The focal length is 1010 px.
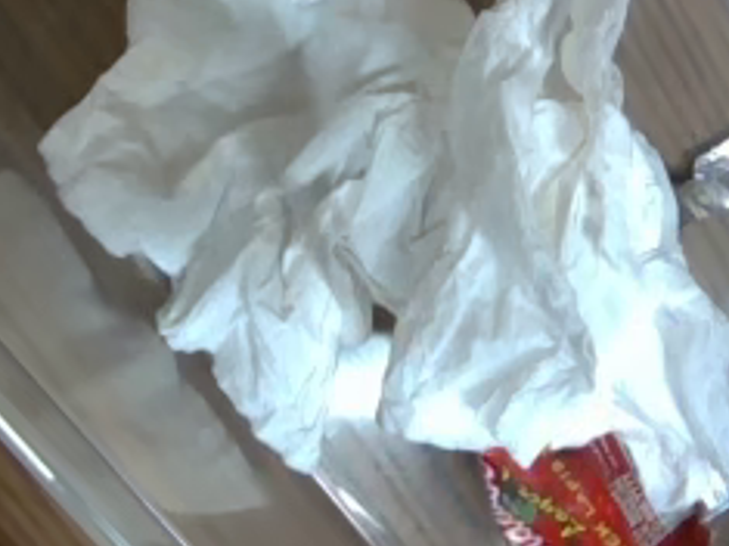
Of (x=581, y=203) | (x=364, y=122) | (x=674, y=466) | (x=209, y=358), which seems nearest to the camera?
(x=581, y=203)

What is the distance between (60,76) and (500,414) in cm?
12.9

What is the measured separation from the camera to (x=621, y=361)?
0.637 feet

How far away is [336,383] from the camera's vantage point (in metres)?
0.225

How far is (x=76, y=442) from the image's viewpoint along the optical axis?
0.581 ft

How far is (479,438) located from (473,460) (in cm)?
7.1

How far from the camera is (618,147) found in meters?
0.181

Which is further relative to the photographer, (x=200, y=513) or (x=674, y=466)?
(x=200, y=513)

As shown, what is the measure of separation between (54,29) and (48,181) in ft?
0.118

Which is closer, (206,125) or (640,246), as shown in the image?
(640,246)

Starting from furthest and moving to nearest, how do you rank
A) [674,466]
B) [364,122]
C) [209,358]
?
[209,358]
[674,466]
[364,122]

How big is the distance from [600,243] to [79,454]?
100 mm

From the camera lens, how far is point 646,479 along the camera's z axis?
22.7 centimetres

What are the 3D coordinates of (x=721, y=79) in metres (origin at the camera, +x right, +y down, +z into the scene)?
(0.091, -0.050, 0.258)

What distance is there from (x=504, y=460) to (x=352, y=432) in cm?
4.9

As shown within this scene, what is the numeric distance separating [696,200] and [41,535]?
18.9 cm

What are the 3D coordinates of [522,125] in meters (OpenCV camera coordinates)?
(0.027, -0.025, 0.173)

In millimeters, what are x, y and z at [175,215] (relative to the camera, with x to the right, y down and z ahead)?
(-42, -13, 223)

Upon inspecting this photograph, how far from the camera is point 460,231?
187 mm

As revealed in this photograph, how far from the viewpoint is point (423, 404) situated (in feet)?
0.649

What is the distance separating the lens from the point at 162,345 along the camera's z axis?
0.824 ft

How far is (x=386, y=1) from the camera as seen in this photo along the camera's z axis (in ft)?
0.703

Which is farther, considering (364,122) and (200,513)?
(200,513)
